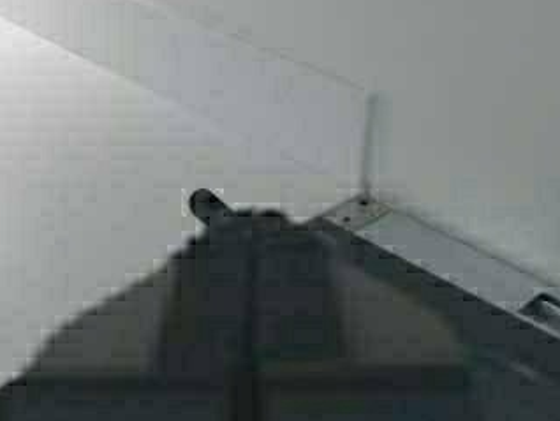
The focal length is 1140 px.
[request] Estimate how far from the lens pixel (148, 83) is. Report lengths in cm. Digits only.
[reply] 109.0
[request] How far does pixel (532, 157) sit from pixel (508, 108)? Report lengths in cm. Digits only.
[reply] 4.0
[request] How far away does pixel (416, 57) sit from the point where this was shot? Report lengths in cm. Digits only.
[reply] 84.3
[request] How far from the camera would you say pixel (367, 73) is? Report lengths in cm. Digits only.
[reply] 88.4
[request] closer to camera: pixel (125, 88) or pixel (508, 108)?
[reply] pixel (508, 108)
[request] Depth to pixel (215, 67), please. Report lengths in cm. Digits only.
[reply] 101.0
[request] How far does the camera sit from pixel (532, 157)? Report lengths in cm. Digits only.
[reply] 80.5
